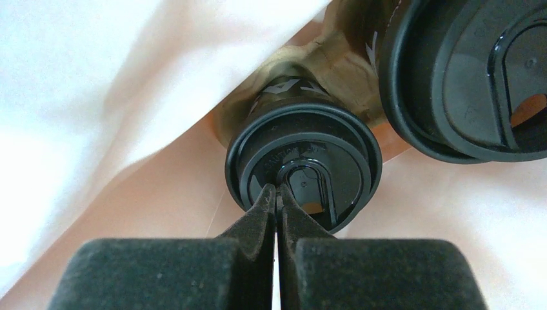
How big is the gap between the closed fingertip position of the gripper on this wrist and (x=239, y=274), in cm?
11.2

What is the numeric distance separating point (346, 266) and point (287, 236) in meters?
0.049

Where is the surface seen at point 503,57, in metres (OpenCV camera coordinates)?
(0.095, -0.043, 0.117)

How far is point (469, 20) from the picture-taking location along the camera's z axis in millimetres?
109

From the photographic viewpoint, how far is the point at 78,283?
31 mm

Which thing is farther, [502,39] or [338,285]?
[502,39]

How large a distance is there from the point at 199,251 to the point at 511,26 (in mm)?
144

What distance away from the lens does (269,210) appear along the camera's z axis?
0.338 ft

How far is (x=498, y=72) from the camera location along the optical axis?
120mm

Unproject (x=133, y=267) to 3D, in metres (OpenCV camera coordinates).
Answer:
(-0.017, 0.012, 0.032)

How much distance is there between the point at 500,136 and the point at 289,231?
11.9 centimetres

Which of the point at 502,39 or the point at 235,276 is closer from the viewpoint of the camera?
the point at 235,276

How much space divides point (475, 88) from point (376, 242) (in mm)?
125

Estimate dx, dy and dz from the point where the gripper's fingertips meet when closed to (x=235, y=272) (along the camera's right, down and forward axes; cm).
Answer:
(-0.4, -0.1, -11.4)

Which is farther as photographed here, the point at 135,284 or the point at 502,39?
the point at 502,39

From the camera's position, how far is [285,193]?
0.124 metres

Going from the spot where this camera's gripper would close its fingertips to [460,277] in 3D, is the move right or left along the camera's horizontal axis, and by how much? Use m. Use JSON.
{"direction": "right", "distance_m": 0.022}

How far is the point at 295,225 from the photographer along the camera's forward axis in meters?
0.088

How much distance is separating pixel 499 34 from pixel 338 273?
133 mm

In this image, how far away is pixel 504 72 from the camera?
0.394 feet

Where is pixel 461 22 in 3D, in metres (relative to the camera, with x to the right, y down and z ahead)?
(0.072, -0.054, 0.110)

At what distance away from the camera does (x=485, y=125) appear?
0.131 meters

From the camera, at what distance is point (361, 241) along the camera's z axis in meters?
0.034
